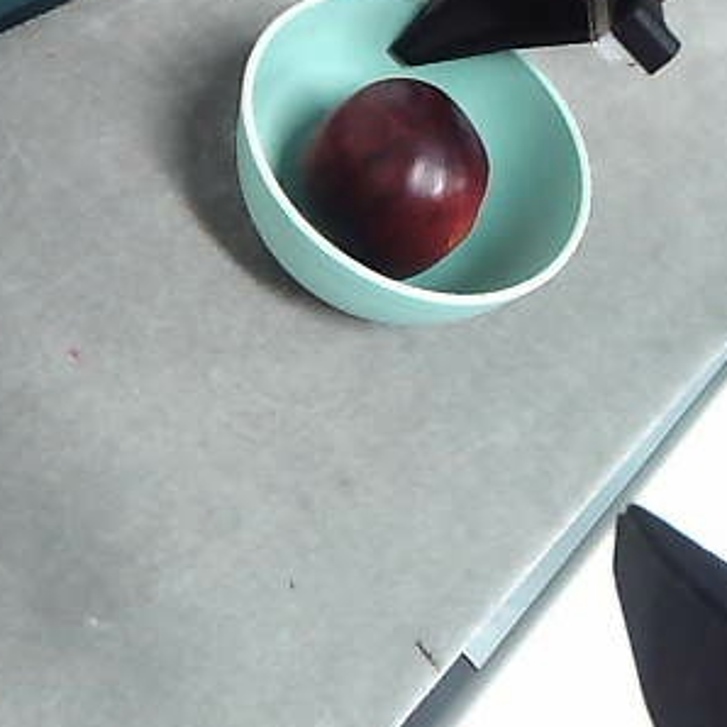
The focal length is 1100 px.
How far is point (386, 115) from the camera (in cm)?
35.1
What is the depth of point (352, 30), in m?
0.390
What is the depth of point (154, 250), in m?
0.369
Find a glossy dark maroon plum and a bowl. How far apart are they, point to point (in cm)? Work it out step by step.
Glossy dark maroon plum: at (398, 159), depth ≈ 34.5 cm
Bowl: at (320, 50), depth ≈ 39.0 cm
Offset in the image plane ≈ 4.9 cm
Depth offset = 39.0 − 34.5 = 4.5 cm
Distance = √(offset in the image plane² + depth offset²) = √(4.9² + 4.5²) = 6.7 cm
